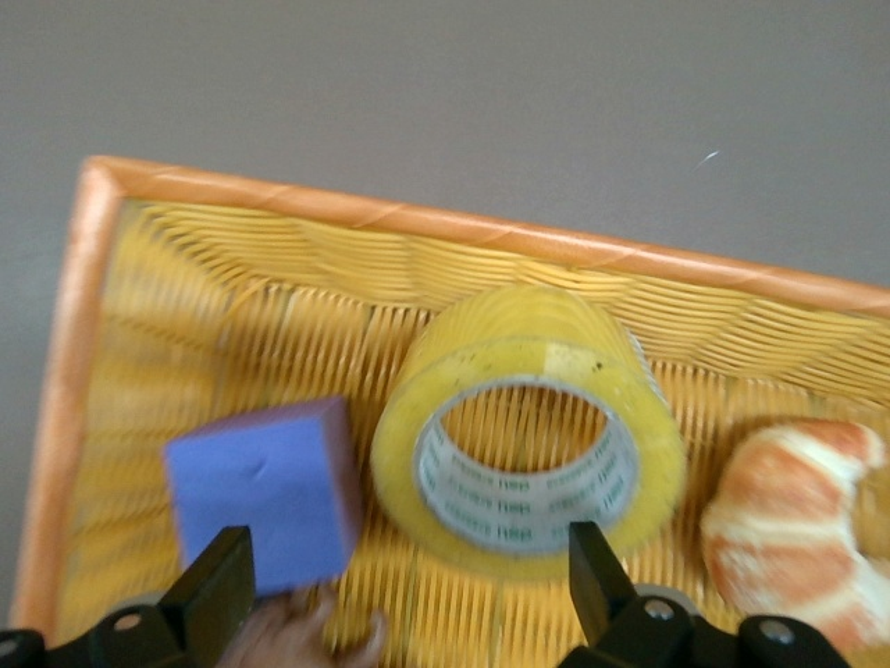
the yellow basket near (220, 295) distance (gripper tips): 0.150 m
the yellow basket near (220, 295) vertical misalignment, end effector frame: 0.068 m up
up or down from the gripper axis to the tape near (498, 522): down
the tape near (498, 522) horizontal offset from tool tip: 0.032 m right
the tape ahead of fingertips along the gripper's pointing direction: 0.057 m
